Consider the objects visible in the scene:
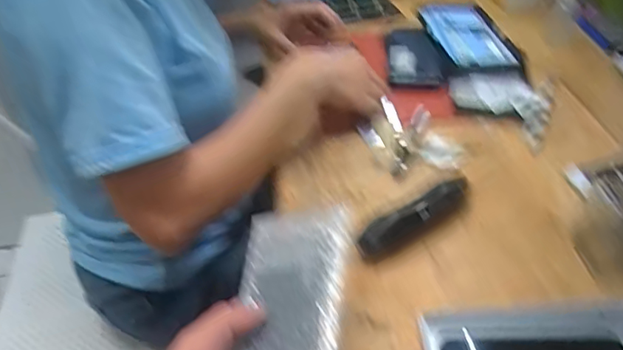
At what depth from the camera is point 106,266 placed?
687 mm

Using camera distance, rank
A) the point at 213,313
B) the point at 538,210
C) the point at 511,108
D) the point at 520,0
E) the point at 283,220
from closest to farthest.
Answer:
the point at 213,313 → the point at 283,220 → the point at 538,210 → the point at 511,108 → the point at 520,0

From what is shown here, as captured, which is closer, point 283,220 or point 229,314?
point 229,314

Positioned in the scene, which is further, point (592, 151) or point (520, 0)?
point (520, 0)

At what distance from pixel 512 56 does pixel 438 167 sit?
22.8 centimetres

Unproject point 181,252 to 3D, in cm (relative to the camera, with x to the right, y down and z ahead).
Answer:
(-15.7, 9.4, 67.8)

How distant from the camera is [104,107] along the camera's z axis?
483 mm

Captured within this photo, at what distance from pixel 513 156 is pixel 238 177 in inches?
11.56

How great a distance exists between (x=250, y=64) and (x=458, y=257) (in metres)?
0.49

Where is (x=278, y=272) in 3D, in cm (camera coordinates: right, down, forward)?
(-2.5, 7.4, 42.5)

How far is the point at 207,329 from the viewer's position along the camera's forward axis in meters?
0.38

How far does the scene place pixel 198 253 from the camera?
696 mm

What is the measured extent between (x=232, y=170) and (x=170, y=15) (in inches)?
6.24

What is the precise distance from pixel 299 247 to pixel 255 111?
18.2 cm

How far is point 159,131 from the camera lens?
47.4 centimetres

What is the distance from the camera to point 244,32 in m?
0.82

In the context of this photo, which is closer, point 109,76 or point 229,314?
point 229,314

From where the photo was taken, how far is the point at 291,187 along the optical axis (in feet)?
2.01

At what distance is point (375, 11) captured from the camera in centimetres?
89.9

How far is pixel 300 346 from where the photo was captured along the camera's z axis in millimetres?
375

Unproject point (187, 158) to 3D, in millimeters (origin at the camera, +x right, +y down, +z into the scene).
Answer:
(-114, -15, 514)

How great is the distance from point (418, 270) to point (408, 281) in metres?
0.01

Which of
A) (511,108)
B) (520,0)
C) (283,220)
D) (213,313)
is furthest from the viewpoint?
(520,0)
